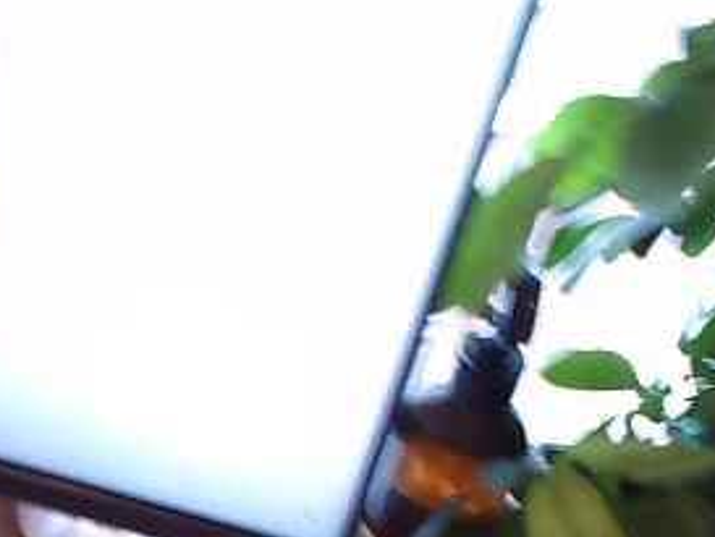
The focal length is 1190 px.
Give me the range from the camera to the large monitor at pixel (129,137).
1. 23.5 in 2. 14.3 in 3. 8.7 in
2
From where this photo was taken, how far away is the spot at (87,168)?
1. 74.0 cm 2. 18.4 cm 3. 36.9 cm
3
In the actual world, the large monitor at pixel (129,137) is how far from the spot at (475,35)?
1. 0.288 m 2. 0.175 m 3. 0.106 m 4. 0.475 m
3
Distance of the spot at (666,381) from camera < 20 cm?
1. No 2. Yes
1
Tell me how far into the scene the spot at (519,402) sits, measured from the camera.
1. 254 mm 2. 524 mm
2
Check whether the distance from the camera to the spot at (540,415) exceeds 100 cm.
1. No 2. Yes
1
